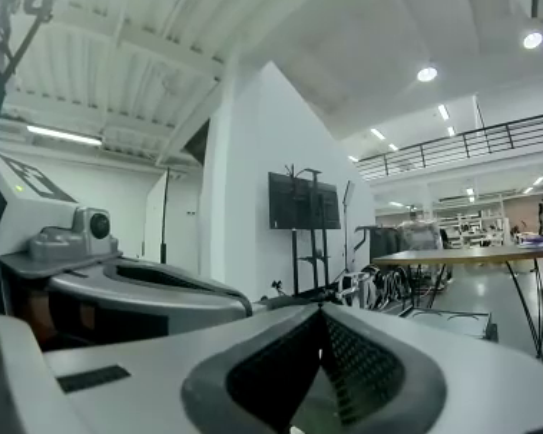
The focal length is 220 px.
> From this vantage point, how far off is point column 496, row 295? Reply in plain English.
That's 5.6 feet.
> For the log: distance between point column 288, row 98 and point column 143, row 191? Reply in plain English.
That's roughly 10.5 feet.
> From where this photo was taken, how far away is point column 143, row 191? Reply in plain English.
Approximately 13.4 feet.
> Under 20 feet from the camera, point column 288, row 98?
yep
> Compute the depth of point column 211, row 113 in camera coordinates. Reply in plain English.
It's 7.7 feet away.
